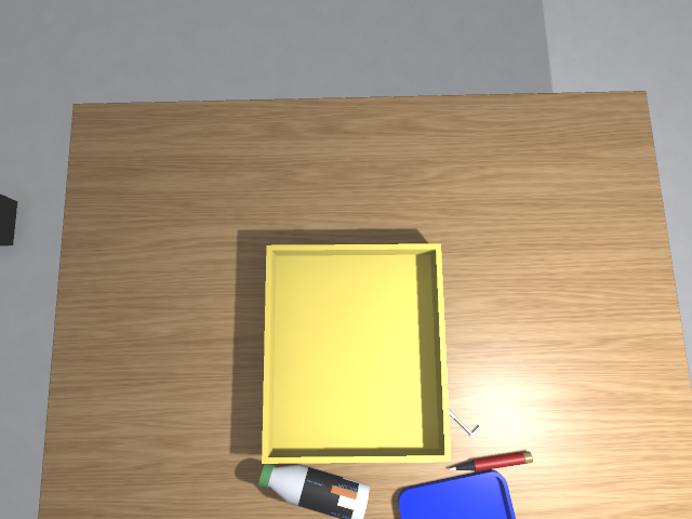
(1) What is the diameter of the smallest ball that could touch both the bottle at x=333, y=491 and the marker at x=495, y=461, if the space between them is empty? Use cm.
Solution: 11.6
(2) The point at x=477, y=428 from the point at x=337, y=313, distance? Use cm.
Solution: 26.1
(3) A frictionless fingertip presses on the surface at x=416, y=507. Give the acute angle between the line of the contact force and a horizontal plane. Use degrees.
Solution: 90
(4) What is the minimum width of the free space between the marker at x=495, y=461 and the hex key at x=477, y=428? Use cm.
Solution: 2.9
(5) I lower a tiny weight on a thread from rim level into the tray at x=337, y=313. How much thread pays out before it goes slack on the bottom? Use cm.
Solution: 4.2
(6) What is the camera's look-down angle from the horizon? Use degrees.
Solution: 80
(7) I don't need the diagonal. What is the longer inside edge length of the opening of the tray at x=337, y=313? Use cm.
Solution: 28.1
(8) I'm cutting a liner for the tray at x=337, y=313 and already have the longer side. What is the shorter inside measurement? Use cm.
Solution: 23.7
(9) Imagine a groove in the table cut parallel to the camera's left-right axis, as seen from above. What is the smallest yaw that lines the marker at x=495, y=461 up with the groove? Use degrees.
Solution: 8
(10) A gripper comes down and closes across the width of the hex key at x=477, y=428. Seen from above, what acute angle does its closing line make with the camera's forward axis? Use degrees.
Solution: 45
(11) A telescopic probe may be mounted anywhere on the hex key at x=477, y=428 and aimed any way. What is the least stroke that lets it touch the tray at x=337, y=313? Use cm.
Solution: 0.6
